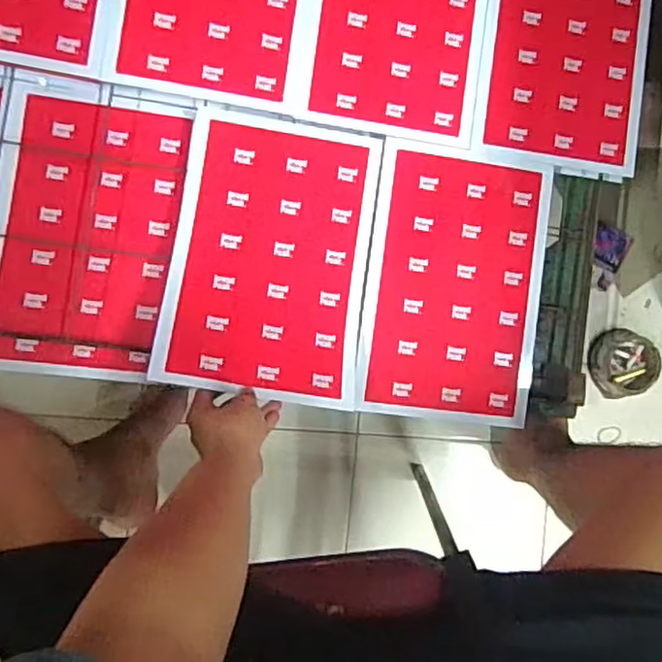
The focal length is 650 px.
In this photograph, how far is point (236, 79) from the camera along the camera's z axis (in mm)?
763

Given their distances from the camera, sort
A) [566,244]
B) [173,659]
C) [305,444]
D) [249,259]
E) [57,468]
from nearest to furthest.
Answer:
1. [173,659]
2. [57,468]
3. [249,259]
4. [566,244]
5. [305,444]

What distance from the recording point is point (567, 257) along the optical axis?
836mm

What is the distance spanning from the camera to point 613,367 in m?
0.970

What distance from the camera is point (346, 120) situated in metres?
0.772

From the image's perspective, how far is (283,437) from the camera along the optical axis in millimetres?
956

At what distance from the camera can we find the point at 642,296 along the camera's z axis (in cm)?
98.5

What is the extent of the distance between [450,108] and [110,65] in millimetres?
396

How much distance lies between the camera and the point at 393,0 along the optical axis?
2.519 ft

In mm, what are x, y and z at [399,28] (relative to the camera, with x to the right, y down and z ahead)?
(87, -374, 771)

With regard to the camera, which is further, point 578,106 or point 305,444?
point 305,444

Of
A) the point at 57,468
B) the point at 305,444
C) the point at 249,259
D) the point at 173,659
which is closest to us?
the point at 173,659

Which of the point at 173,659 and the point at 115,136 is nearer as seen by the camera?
the point at 173,659

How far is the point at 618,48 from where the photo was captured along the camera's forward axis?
776mm

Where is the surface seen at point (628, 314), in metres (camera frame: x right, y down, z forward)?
(0.474, -0.031, 0.980)

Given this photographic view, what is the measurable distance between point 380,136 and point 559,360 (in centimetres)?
37.6

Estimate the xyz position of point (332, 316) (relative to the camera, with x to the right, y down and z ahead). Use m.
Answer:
(0.007, -0.021, 0.761)

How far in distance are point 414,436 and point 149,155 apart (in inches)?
20.75

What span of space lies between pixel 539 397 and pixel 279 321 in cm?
36.4

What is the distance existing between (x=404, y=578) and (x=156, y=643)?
233mm

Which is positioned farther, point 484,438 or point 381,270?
point 484,438

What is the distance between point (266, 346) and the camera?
2.393 ft

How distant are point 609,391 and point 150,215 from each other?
701 mm
